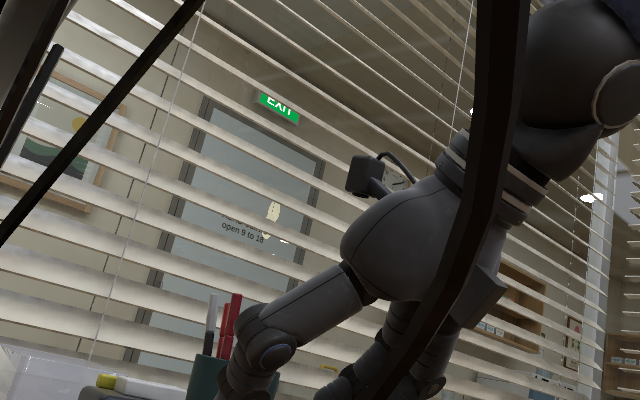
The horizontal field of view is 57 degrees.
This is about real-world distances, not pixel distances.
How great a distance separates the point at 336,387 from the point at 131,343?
298 mm

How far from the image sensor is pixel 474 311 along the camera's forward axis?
31.3 cm

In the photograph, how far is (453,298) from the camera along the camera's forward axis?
100 millimetres

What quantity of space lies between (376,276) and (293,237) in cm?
49.5

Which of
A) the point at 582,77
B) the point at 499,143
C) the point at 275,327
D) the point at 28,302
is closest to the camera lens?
the point at 499,143

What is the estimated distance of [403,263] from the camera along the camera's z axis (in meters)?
0.30

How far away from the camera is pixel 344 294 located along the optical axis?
316 millimetres

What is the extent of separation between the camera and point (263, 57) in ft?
2.55

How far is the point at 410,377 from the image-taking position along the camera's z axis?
402 mm

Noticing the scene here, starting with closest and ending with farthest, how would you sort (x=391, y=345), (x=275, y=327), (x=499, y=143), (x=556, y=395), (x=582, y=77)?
(x=499, y=143) < (x=582, y=77) < (x=275, y=327) < (x=391, y=345) < (x=556, y=395)

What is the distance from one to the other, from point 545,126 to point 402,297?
0.380 feet

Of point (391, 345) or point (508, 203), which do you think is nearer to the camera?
point (508, 203)

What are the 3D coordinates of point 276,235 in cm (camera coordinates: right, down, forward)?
(-5.7, 4.6, 76.8)

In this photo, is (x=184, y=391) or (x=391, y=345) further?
(x=184, y=391)

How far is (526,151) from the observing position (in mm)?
302

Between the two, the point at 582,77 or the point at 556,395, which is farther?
the point at 556,395

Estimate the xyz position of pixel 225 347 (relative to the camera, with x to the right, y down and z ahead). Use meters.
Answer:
(-0.089, 0.139, 0.556)

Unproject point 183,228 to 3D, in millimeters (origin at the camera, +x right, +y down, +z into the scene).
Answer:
(-160, 33, 694)

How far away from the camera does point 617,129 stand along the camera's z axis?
303mm

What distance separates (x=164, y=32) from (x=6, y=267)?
0.52 m

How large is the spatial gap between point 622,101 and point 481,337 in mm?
875

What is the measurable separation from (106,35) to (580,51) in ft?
1.71

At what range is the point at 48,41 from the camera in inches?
4.98
